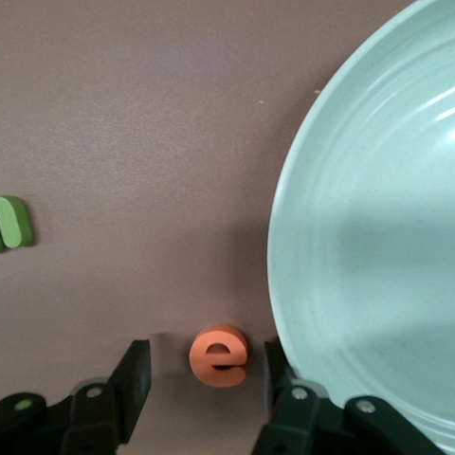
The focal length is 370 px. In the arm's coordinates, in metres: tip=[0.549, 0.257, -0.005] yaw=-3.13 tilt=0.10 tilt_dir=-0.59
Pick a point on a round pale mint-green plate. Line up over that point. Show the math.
Round pale mint-green plate: pixel (402, 237)
Spot straight below the gripper: (208, 362)
Gap right in the image ≈ 0.081 m
Gap up in the image ≈ 0.057 m
Image right, in the arm's axes = (cos(yaw), sin(yaw)) = (cos(-3.13), sin(-3.13)) = (-1.000, -0.012)
Image up, in the arm's axes = (-sin(yaw), cos(yaw)) = (0.012, -1.000)
Move = gap right × image right + gap up × image up = 0.081 × (-1.000, -0.012) + 0.057 × (0.012, -1.000) = (-0.080, -0.058) m
Goal = tip + move = (0.549, 0.257) + (-0.080, -0.058) = (0.469, 0.199) m
Distance to move = √((-0.080)² + (-0.058)²) = 0.099 m
Lined up before the move (within 0.02 m)? 0.099 ≥ 0.02, so no
